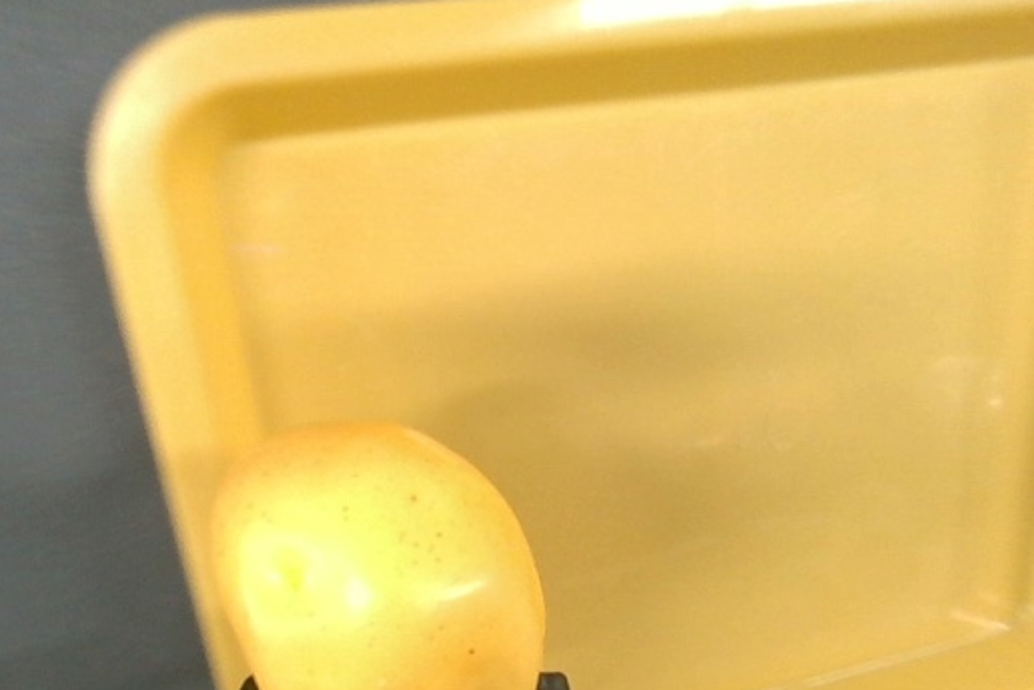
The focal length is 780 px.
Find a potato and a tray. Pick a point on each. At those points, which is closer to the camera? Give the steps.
Potato: pixel (381, 584), depth ≈ 12.3 cm
Tray: pixel (720, 255), depth ≈ 24.4 cm
Compare the depths: 12.3 < 24.4
Closer to the camera: potato
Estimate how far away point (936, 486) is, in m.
0.289
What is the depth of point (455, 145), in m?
0.217
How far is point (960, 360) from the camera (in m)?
0.276
